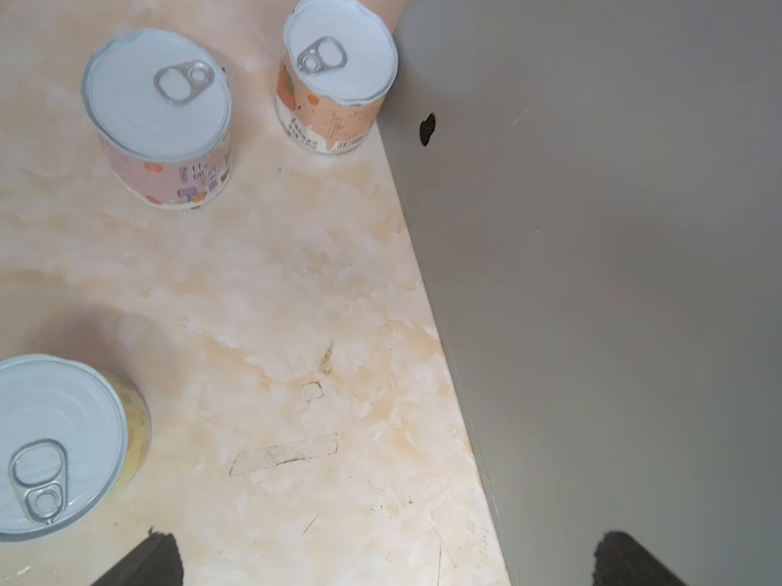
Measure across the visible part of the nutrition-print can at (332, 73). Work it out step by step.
Actual size ≈ 7.2 cm
Opposite edges: (280, 67), (392, 80)
Apparent size = √((392 - 280)² + (80 - 67)²) = 113 px
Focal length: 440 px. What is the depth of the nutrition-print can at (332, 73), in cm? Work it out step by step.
Depth = focal length × actual size / apparent size = 440 × 7.2 / 113 = 28.0 cm
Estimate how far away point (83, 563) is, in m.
0.239
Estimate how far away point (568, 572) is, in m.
0.249
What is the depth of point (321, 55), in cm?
27.8
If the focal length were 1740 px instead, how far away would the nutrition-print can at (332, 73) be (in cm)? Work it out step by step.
Depth = focal length × actual size / apparent size = 1740 × 7.2 / 113 = 110.9 cm
